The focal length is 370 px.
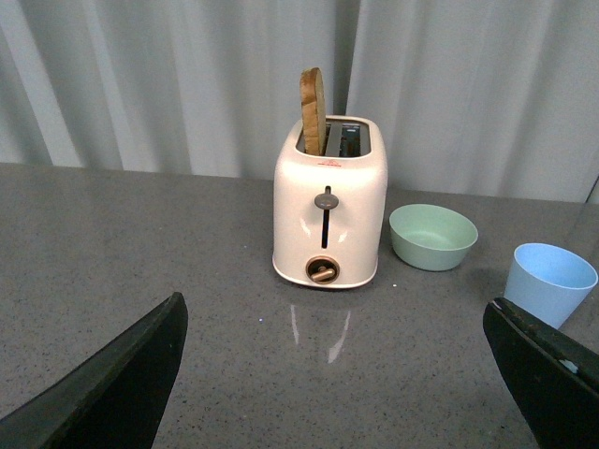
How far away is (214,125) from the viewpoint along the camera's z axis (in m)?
0.693

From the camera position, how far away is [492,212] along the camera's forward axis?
654 mm

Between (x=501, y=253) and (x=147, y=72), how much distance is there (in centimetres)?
66.0

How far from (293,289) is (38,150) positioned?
0.680m

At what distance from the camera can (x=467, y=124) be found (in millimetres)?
636

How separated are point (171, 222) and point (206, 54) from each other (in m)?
0.283

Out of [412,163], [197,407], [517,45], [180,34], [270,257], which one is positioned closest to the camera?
[197,407]

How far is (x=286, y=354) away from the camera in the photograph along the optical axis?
37.8 centimetres

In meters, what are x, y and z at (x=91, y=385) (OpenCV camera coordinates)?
(-0.037, 0.028, 0.066)

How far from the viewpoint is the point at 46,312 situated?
1.393 feet

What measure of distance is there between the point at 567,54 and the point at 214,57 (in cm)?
55.0

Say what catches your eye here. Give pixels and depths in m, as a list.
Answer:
- toaster (328, 215): 0.387 m

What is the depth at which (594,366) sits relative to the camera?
0.234ft

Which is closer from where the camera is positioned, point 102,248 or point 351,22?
point 102,248

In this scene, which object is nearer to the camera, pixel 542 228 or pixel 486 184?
pixel 542 228

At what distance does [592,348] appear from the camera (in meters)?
0.395

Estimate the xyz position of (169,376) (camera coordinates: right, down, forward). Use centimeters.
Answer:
(-3.1, 3.6, 9.0)

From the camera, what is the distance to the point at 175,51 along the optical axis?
0.624 metres
